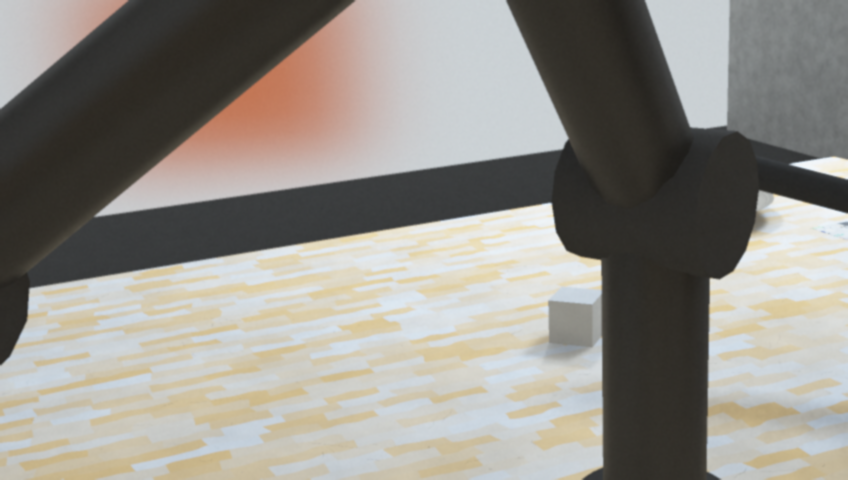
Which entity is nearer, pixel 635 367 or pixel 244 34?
pixel 244 34

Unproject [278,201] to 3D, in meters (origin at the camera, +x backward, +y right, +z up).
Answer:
(-5.173, -0.625, 0.165)

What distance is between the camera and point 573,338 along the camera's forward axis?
85.6cm

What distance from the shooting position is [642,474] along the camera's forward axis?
0.54 metres

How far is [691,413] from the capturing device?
536 mm

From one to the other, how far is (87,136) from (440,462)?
14.16 inches

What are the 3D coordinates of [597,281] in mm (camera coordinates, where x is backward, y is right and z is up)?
(-993, 143, -34)

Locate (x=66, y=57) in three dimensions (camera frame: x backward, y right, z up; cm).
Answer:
(-40.0, -11.9, 6.1)

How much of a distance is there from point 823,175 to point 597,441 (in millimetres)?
239

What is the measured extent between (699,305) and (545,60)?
14.0 centimetres

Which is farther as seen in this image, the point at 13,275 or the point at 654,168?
the point at 654,168

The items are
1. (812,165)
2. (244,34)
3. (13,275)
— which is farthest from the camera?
(812,165)

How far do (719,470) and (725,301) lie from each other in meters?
0.29

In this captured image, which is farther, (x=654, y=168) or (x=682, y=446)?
(x=682, y=446)

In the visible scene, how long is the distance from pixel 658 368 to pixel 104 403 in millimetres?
418

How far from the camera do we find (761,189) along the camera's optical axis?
804 mm

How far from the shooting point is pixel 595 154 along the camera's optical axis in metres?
0.48

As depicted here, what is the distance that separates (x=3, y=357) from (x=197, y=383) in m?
0.40

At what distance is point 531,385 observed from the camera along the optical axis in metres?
0.79

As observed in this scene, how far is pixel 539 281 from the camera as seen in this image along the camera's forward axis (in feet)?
3.28

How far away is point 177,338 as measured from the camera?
0.91 m

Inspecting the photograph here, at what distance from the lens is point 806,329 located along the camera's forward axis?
0.86 metres

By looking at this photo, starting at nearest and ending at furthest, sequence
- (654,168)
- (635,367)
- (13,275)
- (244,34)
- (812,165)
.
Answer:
(244,34) < (13,275) < (654,168) < (635,367) < (812,165)
